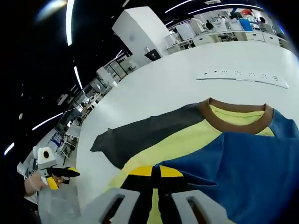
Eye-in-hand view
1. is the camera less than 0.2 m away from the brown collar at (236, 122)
yes
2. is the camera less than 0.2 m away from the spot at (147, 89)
no
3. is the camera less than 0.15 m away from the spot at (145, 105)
no
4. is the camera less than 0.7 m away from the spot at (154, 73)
yes
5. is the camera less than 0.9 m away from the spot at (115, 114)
yes
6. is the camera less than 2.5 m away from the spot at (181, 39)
yes
